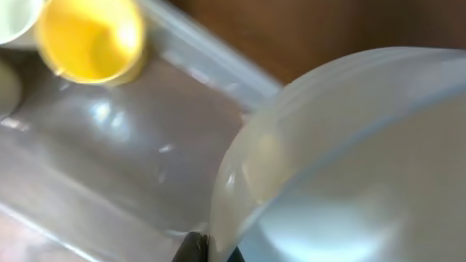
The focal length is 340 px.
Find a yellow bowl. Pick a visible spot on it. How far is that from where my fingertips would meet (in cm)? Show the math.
Where the fingertips would meet: at (204, 259), depth ≈ 9.5 cm
Yellow bowl: at (89, 26), depth ≈ 29.8 cm
Ahead = object depth − fingertip depth = 29.8 − 9.5 = 20.3 cm
Right of the fingertips ≈ -10.3 cm
Down from the fingertips ≈ -13.2 cm
Total distance = √(ahead² + right² + down²) = √(20.3² + (-10.3)² + (-13.2)²) = 26.3 cm
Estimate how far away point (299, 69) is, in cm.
36.0
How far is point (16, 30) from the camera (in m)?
0.257
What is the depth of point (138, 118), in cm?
34.4
